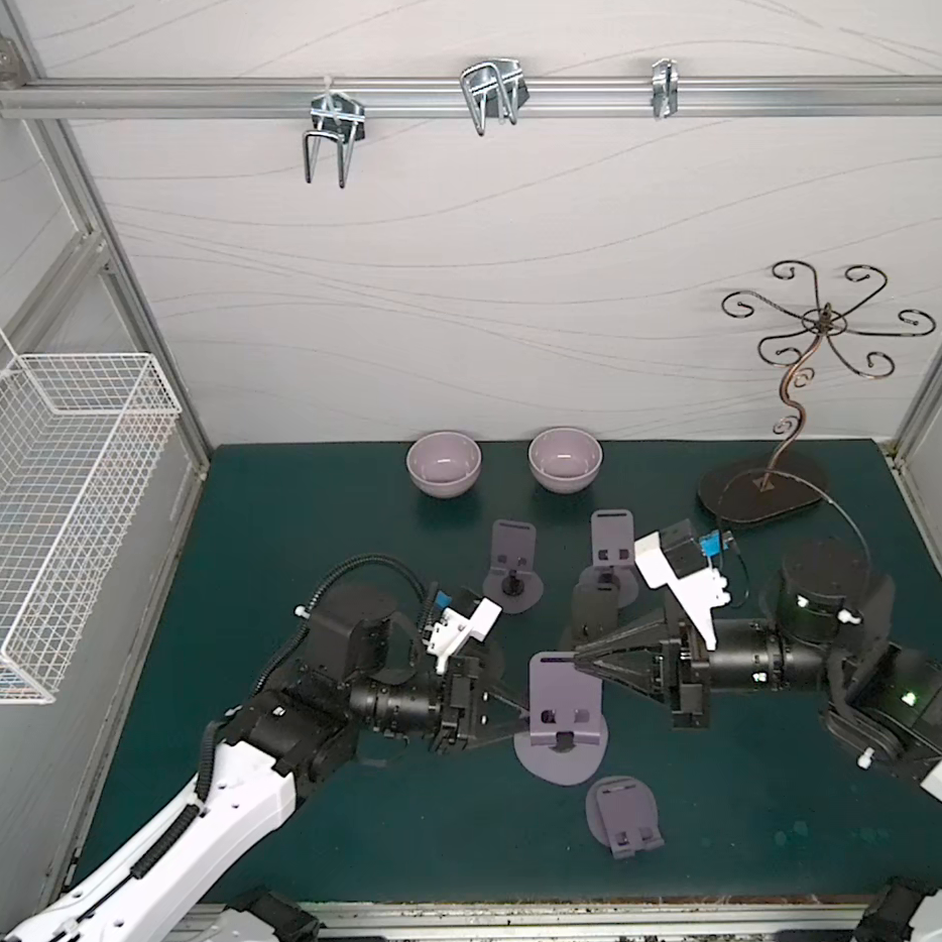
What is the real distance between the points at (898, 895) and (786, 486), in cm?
62.3
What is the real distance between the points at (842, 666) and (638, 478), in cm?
69.0
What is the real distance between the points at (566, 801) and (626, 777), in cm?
8.0
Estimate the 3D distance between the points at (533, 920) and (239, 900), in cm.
31.6
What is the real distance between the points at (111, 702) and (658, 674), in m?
0.801
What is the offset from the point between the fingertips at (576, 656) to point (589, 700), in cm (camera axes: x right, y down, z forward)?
1.2, 3.9, 1.2
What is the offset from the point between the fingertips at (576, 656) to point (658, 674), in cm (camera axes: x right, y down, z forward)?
6.3, 1.1, -1.7
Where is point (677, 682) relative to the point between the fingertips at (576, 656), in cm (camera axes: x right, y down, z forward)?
7.6, 1.5, -2.7
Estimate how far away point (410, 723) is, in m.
0.644
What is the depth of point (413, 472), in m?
1.135
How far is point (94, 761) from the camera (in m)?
0.950
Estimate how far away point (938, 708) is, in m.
0.500
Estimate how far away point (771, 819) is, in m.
0.862
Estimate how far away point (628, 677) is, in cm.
58.7
